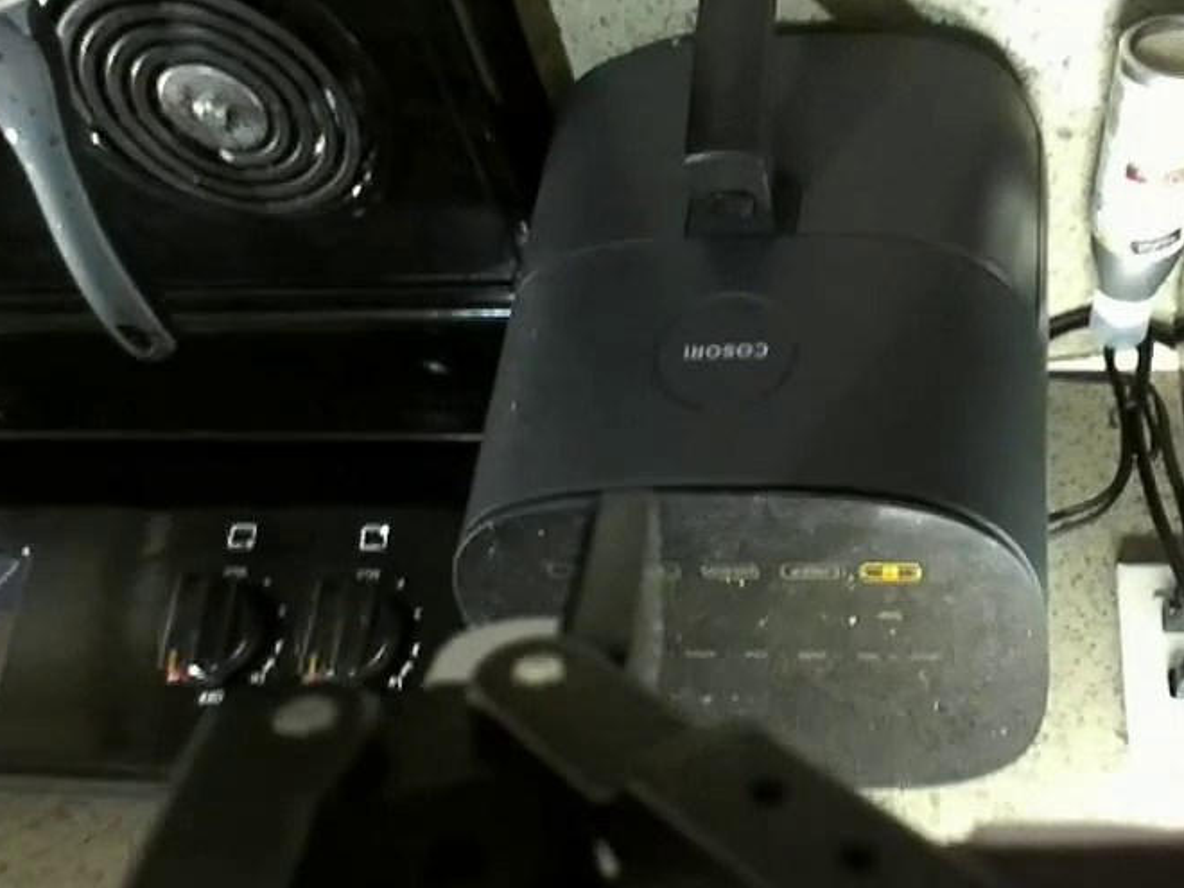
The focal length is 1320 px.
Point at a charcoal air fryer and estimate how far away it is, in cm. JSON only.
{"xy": [797, 363], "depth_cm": 51.4}
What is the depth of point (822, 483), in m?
0.483
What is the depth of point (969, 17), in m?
0.633
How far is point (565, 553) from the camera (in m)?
0.523
